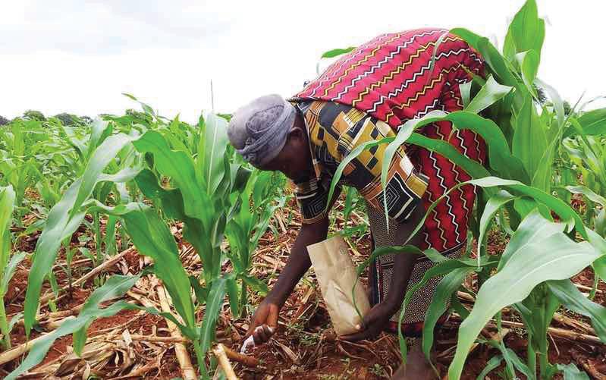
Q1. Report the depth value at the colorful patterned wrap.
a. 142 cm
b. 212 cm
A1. b.

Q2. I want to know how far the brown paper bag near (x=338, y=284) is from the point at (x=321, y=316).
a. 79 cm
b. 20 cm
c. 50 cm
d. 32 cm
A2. c.

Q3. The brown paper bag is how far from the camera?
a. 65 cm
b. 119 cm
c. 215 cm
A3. c.

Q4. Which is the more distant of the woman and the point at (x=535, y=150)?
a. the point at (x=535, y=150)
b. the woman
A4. b.

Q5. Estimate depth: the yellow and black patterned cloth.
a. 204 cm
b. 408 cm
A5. a.

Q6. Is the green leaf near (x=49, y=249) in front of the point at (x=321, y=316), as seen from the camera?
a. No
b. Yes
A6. b.

